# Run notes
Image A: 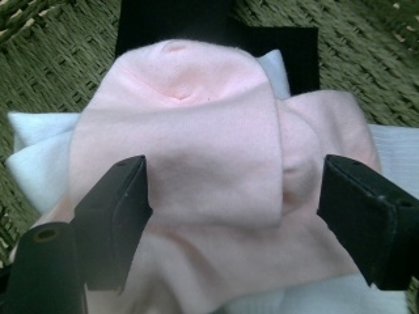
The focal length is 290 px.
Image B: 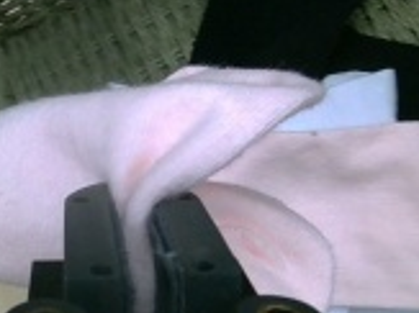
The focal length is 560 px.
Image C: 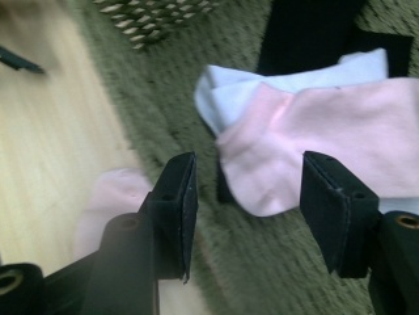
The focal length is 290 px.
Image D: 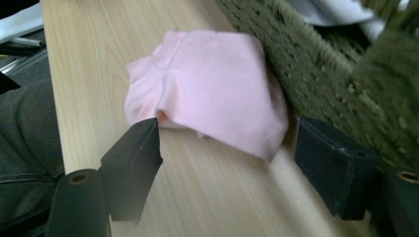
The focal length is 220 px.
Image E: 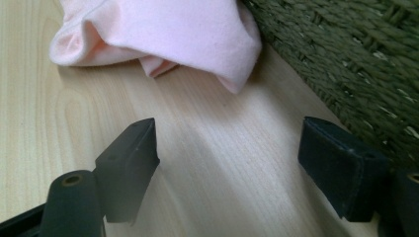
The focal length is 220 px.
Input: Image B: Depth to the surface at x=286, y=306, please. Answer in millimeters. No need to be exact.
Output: Roughly 78 millimetres.
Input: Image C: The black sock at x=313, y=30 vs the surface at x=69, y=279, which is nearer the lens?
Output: Looks like the surface at x=69, y=279.
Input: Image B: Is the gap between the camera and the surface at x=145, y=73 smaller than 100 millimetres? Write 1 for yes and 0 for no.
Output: 0
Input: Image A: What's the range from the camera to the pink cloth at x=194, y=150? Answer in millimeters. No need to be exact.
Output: It's about 109 millimetres away.
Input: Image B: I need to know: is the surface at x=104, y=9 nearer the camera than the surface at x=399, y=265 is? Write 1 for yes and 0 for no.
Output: 0
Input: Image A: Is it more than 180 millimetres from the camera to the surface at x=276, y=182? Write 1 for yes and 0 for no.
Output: 0
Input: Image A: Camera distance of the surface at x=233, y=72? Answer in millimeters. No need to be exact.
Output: The camera is 125 millimetres from the surface at x=233, y=72.
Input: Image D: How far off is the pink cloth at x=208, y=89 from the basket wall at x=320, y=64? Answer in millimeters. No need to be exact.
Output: Somewhere around 77 millimetres.
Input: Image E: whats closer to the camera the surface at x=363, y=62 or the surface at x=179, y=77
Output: It's the surface at x=363, y=62.
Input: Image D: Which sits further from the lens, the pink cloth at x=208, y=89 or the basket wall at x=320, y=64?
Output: It's the pink cloth.
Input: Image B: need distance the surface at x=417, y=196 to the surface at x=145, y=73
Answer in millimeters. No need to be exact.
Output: Close to 146 millimetres.
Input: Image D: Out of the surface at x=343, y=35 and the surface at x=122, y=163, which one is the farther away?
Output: Farther: the surface at x=343, y=35
